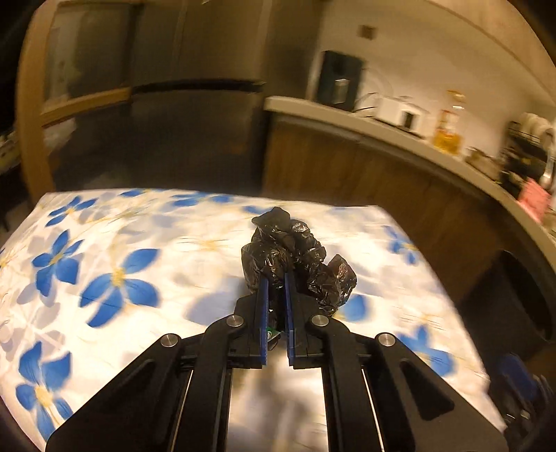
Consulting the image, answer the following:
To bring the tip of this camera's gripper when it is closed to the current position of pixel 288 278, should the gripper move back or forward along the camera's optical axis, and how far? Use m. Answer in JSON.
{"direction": "back", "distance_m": 0.025}

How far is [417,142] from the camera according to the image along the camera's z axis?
1.827ft

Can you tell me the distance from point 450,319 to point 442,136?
3.193ft

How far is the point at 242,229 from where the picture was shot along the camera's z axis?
0.891 ft

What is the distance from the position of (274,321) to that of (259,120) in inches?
28.18

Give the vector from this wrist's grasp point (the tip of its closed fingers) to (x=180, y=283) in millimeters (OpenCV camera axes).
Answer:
(-92, 19, 56)

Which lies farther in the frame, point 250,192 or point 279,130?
point 250,192

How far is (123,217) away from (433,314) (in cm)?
44.3

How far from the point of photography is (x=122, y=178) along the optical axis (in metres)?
1.010

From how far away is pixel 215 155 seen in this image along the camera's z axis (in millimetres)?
729

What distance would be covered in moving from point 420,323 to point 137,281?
0.316 meters

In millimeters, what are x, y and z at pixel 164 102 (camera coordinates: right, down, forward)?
(-457, -510, 682)

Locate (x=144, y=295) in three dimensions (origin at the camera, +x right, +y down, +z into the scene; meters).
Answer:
(-0.123, 0.063, 0.166)

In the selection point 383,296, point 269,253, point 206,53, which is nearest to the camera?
point 269,253

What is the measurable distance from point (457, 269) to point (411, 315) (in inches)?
33.19

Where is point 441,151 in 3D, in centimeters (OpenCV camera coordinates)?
(58.8, -27.1, 56.2)

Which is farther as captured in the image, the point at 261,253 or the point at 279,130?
the point at 279,130

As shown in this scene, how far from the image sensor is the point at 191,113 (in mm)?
670

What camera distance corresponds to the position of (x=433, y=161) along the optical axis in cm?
56.3

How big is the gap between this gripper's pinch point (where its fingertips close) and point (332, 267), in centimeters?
3.7

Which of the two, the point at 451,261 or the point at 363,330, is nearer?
the point at 363,330

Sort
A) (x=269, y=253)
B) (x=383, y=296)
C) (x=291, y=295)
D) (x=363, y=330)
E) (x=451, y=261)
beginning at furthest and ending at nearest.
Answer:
(x=451, y=261) → (x=383, y=296) → (x=363, y=330) → (x=269, y=253) → (x=291, y=295)

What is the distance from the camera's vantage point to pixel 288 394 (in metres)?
0.122

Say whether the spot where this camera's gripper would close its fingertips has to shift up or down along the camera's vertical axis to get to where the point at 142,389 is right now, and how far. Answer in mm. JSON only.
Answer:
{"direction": "down", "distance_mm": 16}

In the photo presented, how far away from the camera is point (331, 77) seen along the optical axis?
779 millimetres

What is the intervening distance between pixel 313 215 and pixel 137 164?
1022 mm

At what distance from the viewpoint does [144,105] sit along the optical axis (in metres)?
0.722
